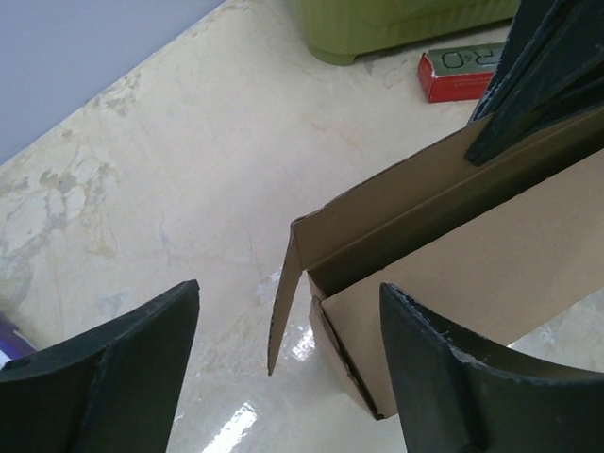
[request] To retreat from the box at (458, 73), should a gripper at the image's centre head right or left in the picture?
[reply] left
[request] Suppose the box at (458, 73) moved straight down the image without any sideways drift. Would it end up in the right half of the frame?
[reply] yes
